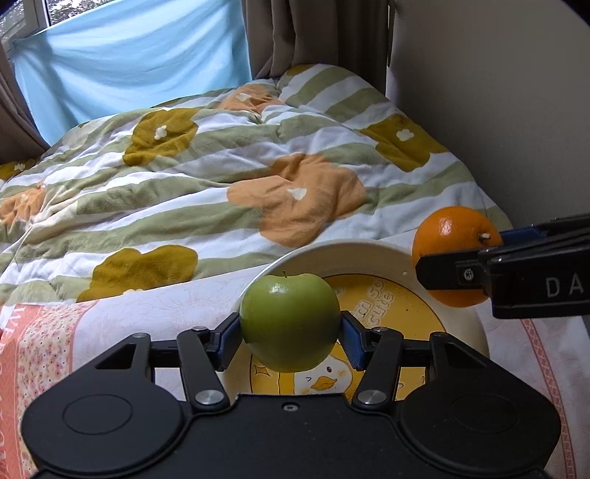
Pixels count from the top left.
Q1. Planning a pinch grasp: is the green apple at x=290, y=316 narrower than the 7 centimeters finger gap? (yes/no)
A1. yes

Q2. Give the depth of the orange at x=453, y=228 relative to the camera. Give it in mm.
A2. 126 millimeters

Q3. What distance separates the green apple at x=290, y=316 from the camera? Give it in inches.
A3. 5 inches

